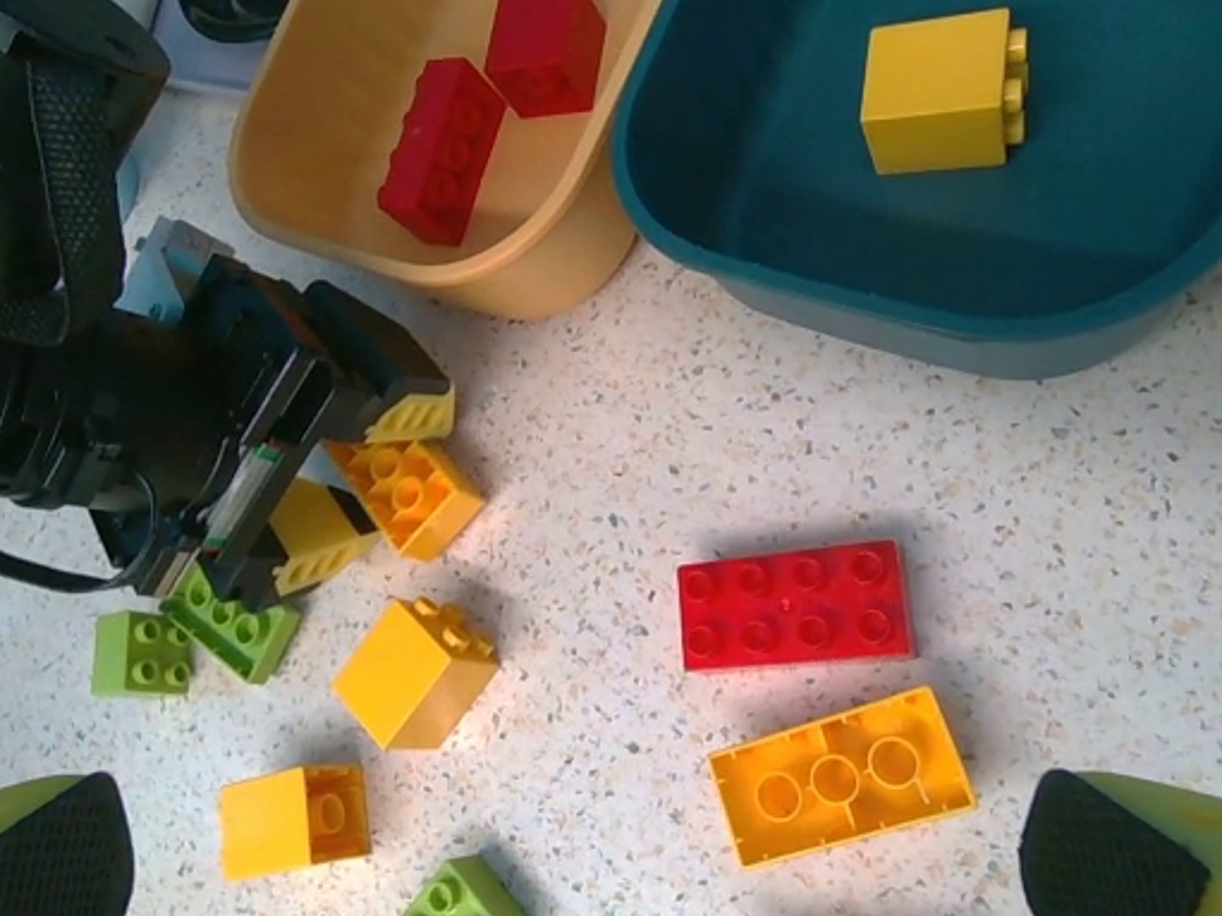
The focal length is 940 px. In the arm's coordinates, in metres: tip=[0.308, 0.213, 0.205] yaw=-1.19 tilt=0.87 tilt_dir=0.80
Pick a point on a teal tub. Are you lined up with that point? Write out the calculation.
Teal tub: pixel (1132, 178)
Spot straight below the gripper: (869, 794)
Gap right in the picture: about 0.089 m
Gap up in the picture: about 0.166 m
Picture right, in the arm's axes = (cos(yaw), sin(yaw)) = (cos(-1.19), sin(-1.19)) = (0.372, -0.928)
Picture up, in the arm's axes = (-sin(yaw), cos(yaw)) = (0.928, 0.372)
Move = gap right * picture right + gap up * picture up = 0.089 * (0.372, -0.928) + 0.166 * (0.928, 0.372) = (0.187, -0.021) m
New position = tip + move = (0.308, 0.213) + (0.187, -0.021) = (0.495, 0.192) m
Distance to move = sqrt(0.187^2 + (-0.021)^2) = 0.188 m
Lined up (within 0.02 m)? 0.188 >= 0.02, so no
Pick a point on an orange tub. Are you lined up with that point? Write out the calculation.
Orange tub: pixel (510, 273)
Spot straight below the gripper: (869, 794)
Gap right in the picture: about -0.087 m
Gap up in the picture: about 0.156 m
Picture right, in the arm's axes = (cos(yaw), sin(yaw)) = (cos(-1.19), sin(-1.19)) = (0.372, -0.928)
Picture up, in the arm's axes = (-sin(yaw), cos(yaw)) = (0.928, 0.372)
Move = gap right * picture right + gap up * picture up = -0.087 * (0.372, -0.928) + 0.156 * (0.928, 0.372) = (0.112, 0.139) m
New position = tip + move = (0.308, 0.213) + (0.112, 0.139) = (0.420, 0.352) m
Distance to move = sqrt(0.112^2 + 0.139^2) = 0.179 m
Lined up (within 0.02 m)? 0.179 >= 0.02, so no
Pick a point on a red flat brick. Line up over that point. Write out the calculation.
Red flat brick: pixel (799, 603)
Spot straight below the gripper: (869, 794)
Gap right in the picture: about -0.013 m
Gap up in the picture: about 0.051 m
Picture right, in the arm's axes = (cos(yaw), sin(yaw)) = (cos(-1.19), sin(-1.19)) = (0.372, -0.928)
Picture up, in the arm's axes = (-sin(yaw), cos(yaw)) = (0.928, 0.372)
Move = gap right * picture right + gap up * picture up = -0.013 * (0.372, -0.928) + 0.051 * (0.928, 0.372) = (0.042, 0.031) m
New position = tip + move = (0.308, 0.213) + (0.042, 0.031) = (0.350, 0.244) m
Distance to move = sqrt(0.042^2 + 0.031^2) = 0.052 m
Lined up already (within 0.02 m)? 0.052 >= 0.02, so no
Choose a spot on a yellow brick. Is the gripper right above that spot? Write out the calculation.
Yellow brick: pixel (941, 92)
Spot straight below the gripper: (869, 794)
Gap right in the picture: about 0.044 m
Gap up in the picture: about 0.189 m
Picture right, in the arm's axes = (cos(yaw), sin(yaw)) = (cos(-1.19), sin(-1.19)) = (0.372, -0.928)
Picture up, in the arm's axes = (-sin(yaw), cos(yaw)) = (0.928, 0.372)
Move = gap right * picture right + gap up * picture up = 0.044 * (0.372, -0.928) + 0.189 * (0.928, 0.372) = (0.192, 0.029) m
New position = tip + move = (0.308, 0.213) + (0.192, 0.029) = (0.500, 0.242) m
Distance to move = sqrt(0.192^2 + 0.029^2) = 0.194 m
Lined up (within 0.02 m)? 0.194 >= 0.02, so no
